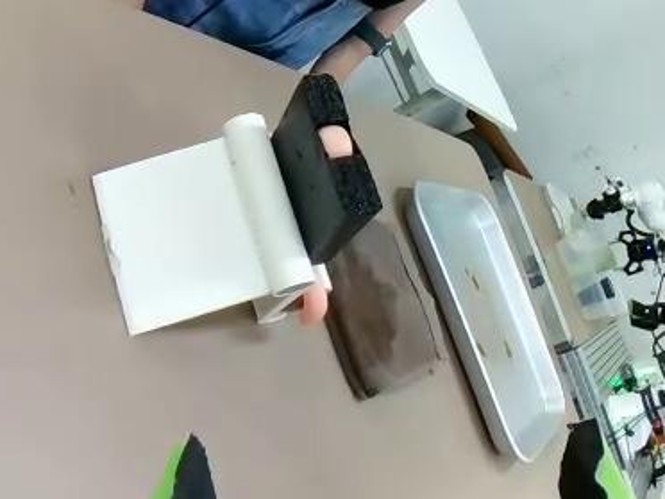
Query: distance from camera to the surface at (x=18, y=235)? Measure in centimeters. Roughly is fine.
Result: The depth is 32 centimeters.
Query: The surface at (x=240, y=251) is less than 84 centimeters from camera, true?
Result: yes
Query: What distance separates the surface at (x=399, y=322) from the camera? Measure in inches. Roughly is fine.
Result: Looks like 24 inches.
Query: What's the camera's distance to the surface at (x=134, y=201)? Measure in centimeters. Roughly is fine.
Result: About 38 centimeters from the camera.
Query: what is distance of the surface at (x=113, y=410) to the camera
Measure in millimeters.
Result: That's 330 millimeters.
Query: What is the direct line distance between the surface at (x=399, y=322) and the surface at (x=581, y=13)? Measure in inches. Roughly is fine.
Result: Estimated: 143 inches.
